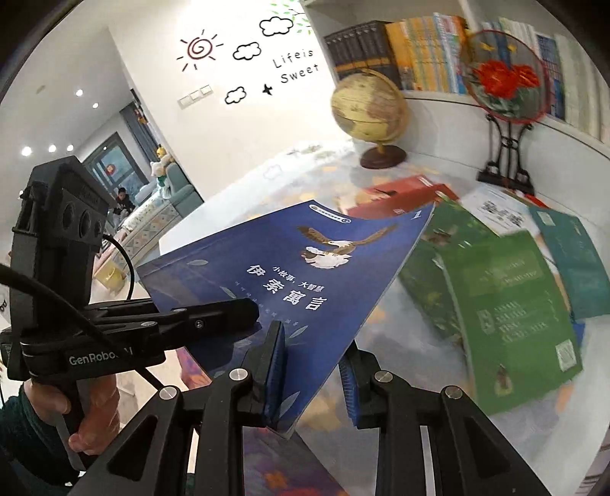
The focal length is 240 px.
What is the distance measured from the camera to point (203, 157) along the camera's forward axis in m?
1.462

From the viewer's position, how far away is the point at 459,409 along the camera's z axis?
52mm

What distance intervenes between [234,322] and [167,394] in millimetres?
68

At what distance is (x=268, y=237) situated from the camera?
0.206 m

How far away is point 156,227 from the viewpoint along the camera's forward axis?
1.563 meters

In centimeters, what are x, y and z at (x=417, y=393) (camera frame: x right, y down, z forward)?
(3.9, 4.4, 6.7)

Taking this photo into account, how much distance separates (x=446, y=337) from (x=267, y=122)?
1892 mm

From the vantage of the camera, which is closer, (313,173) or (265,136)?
(313,173)

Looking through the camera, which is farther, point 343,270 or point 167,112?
point 167,112

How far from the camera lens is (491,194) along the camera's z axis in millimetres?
346

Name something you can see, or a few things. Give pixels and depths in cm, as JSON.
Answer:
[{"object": "blue book", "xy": [301, 275], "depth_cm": 16.7}, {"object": "wall", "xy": [244, 126], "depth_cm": 151.4}]

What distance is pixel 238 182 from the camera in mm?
864

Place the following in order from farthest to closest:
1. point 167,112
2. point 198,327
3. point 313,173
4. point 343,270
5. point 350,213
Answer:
point 167,112, point 313,173, point 350,213, point 343,270, point 198,327

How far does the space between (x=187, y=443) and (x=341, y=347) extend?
0.253 ft

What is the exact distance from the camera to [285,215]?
0.782 feet

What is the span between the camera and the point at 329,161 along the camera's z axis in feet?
2.332

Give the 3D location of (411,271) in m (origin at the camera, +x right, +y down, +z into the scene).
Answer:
(0.146, 0.007, 0.304)

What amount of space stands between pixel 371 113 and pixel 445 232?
329 millimetres
